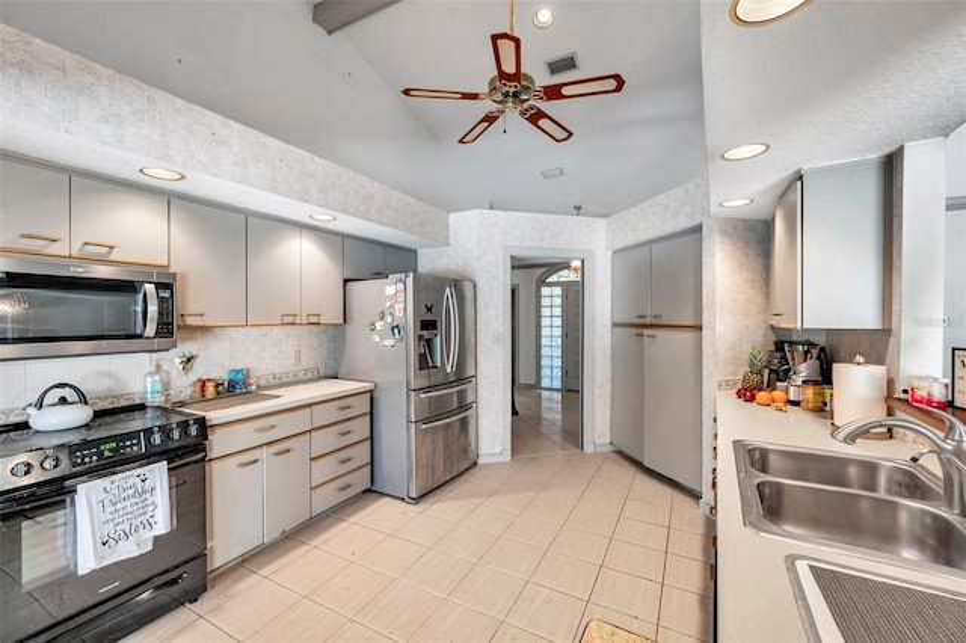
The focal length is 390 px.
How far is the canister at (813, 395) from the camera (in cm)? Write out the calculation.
Edge pixels: (811, 379), (811, 411)
Actual size ≈ 17.6 cm
Size in the image = 411 - 379 = 32 px
Depth = focal length · actual size / size in the image = 390 · 17.6 / 32 = 214.5 cm
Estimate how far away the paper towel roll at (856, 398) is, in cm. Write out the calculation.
Edge pixels: (839, 362), (839, 426)
Actual size ≈ 27.4 cm
Size in the image = 426 - 362 = 64 px
Depth = focal length · actual size / size in the image = 390 · 27.4 / 64 = 167.0 cm
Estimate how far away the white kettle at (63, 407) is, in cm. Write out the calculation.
Edge pixels: (25, 409), (93, 410)
Actual size ≈ 30.6 cm
Size in the image = √((93 - 25)² + (410 - 409)²) = 68 px
Depth = focal length · actual size / size in the image = 390 · 30.6 / 68 = 175.5 cm
